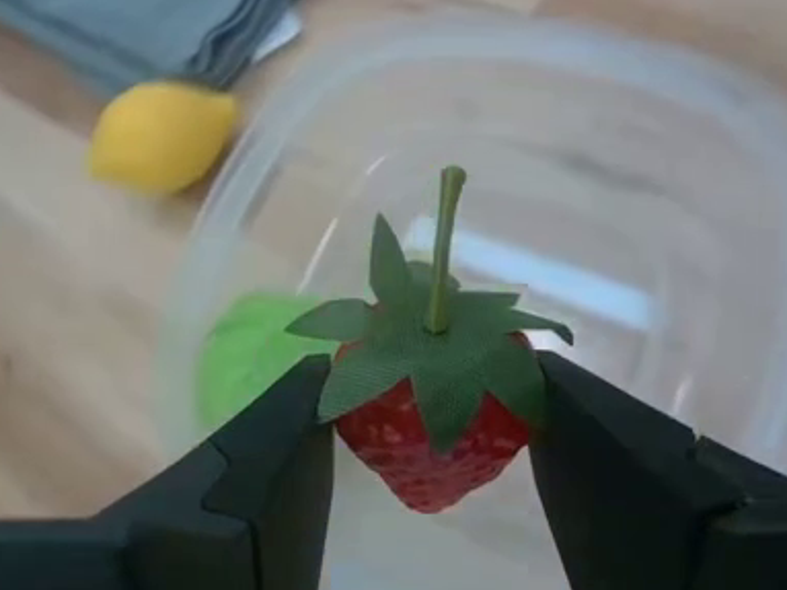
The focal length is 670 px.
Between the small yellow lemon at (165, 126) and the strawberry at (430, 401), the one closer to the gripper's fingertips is the strawberry.
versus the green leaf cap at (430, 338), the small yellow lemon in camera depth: farther
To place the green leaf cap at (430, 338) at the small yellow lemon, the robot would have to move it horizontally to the left in the image.
